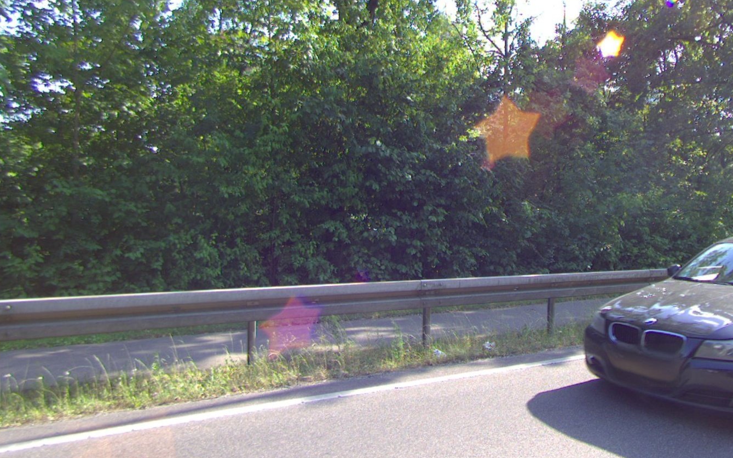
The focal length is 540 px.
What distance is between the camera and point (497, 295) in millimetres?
6559

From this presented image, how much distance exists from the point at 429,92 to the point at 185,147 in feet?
13.8

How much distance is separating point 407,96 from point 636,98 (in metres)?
11.7

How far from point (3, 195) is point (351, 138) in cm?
554

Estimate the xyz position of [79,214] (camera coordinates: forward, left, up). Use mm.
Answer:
(8553, 4236, 219)

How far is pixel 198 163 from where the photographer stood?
28.9 ft

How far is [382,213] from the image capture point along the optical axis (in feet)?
32.7

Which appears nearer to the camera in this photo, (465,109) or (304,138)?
(304,138)

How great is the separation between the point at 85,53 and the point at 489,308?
7.02 m

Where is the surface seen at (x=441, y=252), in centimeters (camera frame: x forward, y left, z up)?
(1087, -153, -46)

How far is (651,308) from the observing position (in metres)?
8.04

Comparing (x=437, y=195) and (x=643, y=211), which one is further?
(x=643, y=211)

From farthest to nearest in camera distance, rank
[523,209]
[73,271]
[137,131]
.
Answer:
[523,209] → [137,131] → [73,271]

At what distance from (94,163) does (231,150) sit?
205cm

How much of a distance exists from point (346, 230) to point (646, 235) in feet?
26.6

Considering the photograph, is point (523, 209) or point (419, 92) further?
point (523, 209)

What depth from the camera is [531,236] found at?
1254 centimetres

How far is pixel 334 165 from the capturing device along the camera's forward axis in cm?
967

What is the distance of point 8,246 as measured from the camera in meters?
7.71

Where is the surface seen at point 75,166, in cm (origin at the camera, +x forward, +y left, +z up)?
(971, 489, 102)

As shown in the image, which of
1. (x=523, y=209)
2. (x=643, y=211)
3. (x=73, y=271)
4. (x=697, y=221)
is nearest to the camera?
(x=73, y=271)

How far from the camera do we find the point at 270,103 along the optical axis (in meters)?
11.5

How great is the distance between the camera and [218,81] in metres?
10.9
